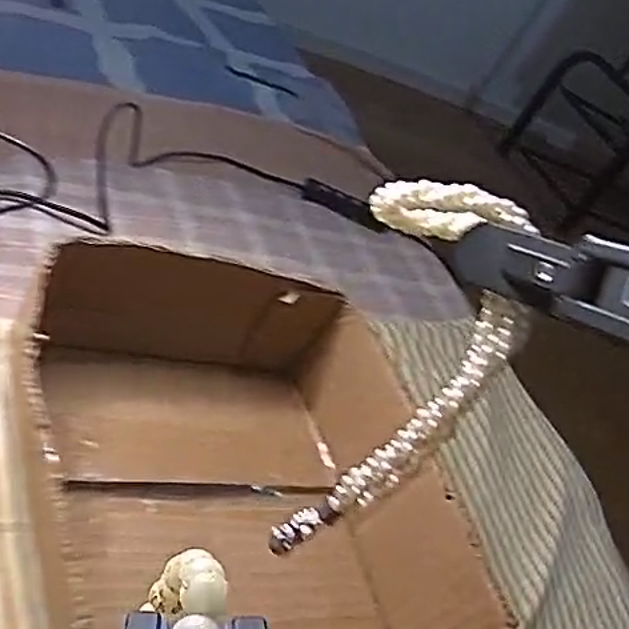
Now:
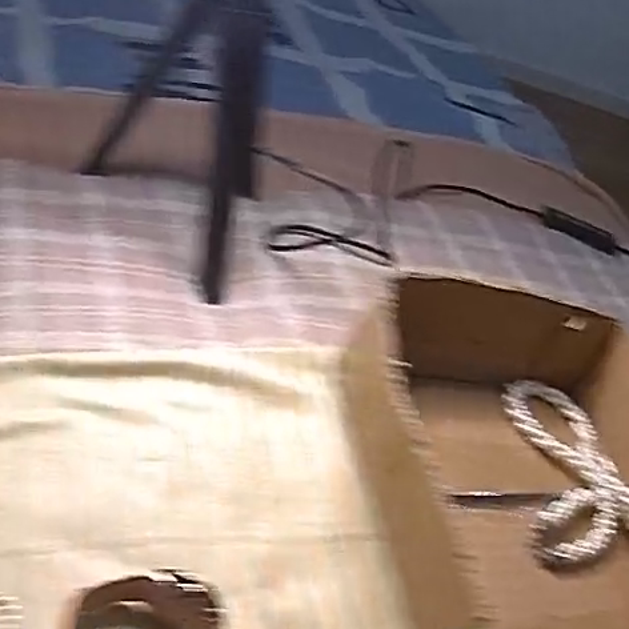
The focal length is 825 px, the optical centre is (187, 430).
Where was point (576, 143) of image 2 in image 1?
[399, 127]
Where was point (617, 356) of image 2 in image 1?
[342, 335]
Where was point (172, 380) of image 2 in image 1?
out of view
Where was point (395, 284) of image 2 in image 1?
[61, 250]
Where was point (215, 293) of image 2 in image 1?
out of view
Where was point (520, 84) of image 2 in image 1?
[348, 67]
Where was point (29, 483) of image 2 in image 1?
out of view
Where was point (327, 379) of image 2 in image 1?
out of view
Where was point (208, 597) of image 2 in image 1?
out of view
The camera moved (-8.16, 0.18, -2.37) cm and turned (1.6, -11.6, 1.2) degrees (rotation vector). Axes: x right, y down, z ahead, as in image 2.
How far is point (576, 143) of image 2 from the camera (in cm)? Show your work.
In image 1: (399, 127)
Lens distortion: too large to triangulate
Depth by eye ~ 168.4 cm
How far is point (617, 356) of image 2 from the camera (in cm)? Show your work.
In image 1: (342, 335)
Lens distortion: too large to triangulate
Depth by eye ~ 41.6 cm
